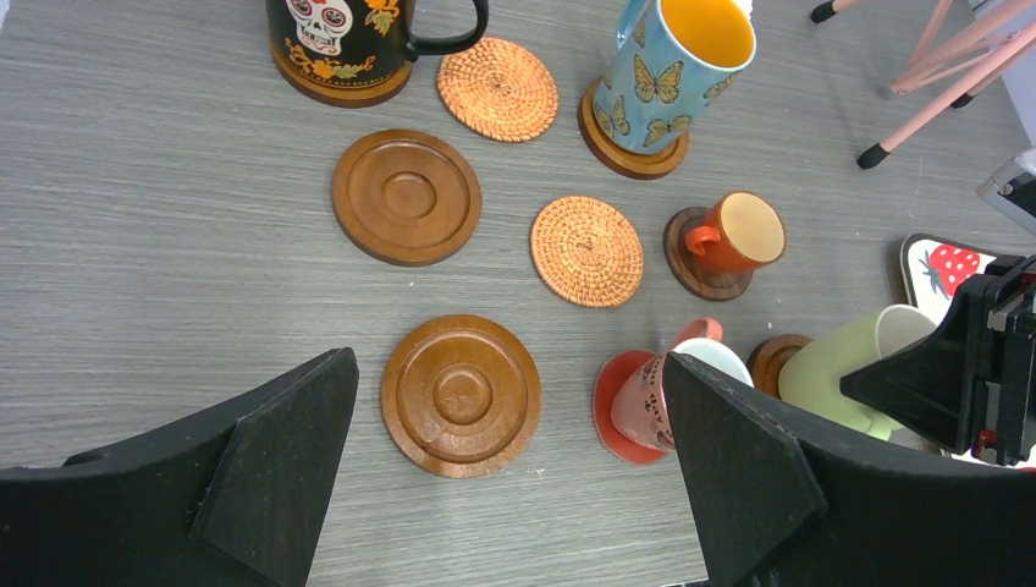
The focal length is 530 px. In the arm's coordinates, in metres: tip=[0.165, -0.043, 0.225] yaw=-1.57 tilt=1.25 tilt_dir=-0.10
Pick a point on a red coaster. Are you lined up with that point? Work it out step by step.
Red coaster: at (620, 367)
Where the gripper would land if lowered vertically: (413, 436)
Offset right in the image: about 0.152 m
Offset up in the image: about 0.056 m
Image right, in the arm's axes = (cos(yaw), sin(yaw)) = (cos(-1.57), sin(-1.57)) = (0.001, -1.000)
Image up, in the arm's axes = (-sin(yaw), cos(yaw)) = (1.000, 0.001)
Move = offset right * image right + offset up * image up = 0.152 * (0.001, -1.000) + 0.056 * (1.000, 0.001) = (0.056, -0.152) m
Target = tip + move = (0.165, -0.043) + (0.056, -0.152) = (0.221, -0.195) m
Length of the move = sqrt(0.056^2 + (-0.152)^2) = 0.162 m
Lined up (within 0.02 m)? 0.162 >= 0.02, so no
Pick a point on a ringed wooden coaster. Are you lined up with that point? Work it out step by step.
Ringed wooden coaster: at (462, 391)
Where the gripper would land if lowered vertically: (413, 436)
Offset right in the image: about 0.031 m
Offset up in the image: about 0.030 m
Image right, in the arm's axes = (cos(yaw), sin(yaw)) = (cos(-1.57), sin(-1.57)) = (0.001, -1.000)
Image up, in the arm's axes = (-sin(yaw), cos(yaw)) = (1.000, 0.001)
Move = offset right * image right + offset up * image up = 0.031 * (0.001, -1.000) + 0.030 * (1.000, 0.001) = (0.030, -0.031) m
Target = tip + move = (0.165, -0.043) + (0.030, -0.031) = (0.195, -0.074) m
Length of the move = sqrt(0.030^2 + (-0.031)^2) = 0.043 m
Lined up (within 0.02 m)? 0.043 >= 0.02, so no
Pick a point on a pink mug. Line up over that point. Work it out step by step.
Pink mug: at (638, 412)
Where the gripper would land if lowered vertically: (413, 436)
Offset right in the image: about 0.136 m
Offset up in the image: about 0.014 m
Image right, in the arm's axes = (cos(yaw), sin(yaw)) = (cos(-1.57), sin(-1.57)) = (0.001, -1.000)
Image up, in the arm's axes = (-sin(yaw), cos(yaw)) = (1.000, 0.001)
Move = offset right * image right + offset up * image up = 0.136 * (0.001, -1.000) + 0.014 * (1.000, 0.001) = (0.014, -0.136) m
Target = tip + move = (0.165, -0.043) + (0.014, -0.136) = (0.179, -0.179) m
Length of the move = sqrt(0.014^2 + (-0.136)^2) = 0.137 m
Lined up already (within 0.02 m)? 0.137 >= 0.02, so no
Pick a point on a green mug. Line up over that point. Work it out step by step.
Green mug: at (893, 327)
Where the gripper would land if lowered vertically: (413, 436)
Offset right in the image: about 0.333 m
Offset up in the image: about 0.078 m
Image right, in the arm's axes = (cos(yaw), sin(yaw)) = (cos(-1.57), sin(-1.57)) = (0.001, -1.000)
Image up, in the arm's axes = (-sin(yaw), cos(yaw)) = (1.000, 0.001)
Move = offset right * image right + offset up * image up = 0.333 * (0.001, -1.000) + 0.078 * (1.000, 0.001) = (0.078, -0.333) m
Target = tip + move = (0.165, -0.043) + (0.078, -0.333) = (0.243, -0.376) m
Length of the move = sqrt(0.078^2 + (-0.333)^2) = 0.342 m
Lined up already (within 0.02 m)? 0.342 >= 0.02, so no
